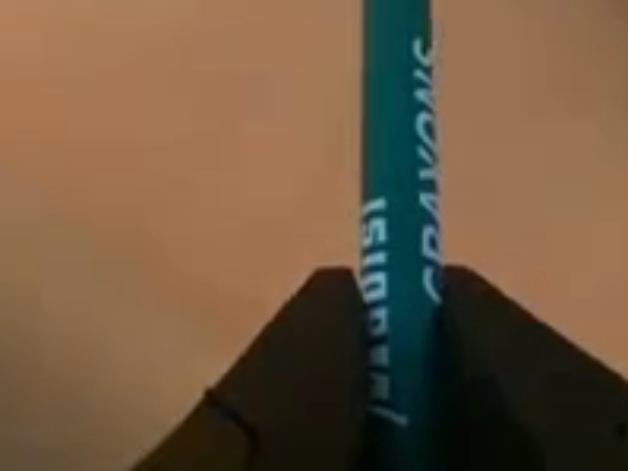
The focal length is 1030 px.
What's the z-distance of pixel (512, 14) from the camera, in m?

0.147m.

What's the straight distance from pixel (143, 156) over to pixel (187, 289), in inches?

1.0in.

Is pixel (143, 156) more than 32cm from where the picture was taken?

No.

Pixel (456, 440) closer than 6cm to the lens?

No.

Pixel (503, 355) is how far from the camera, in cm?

8.4cm.

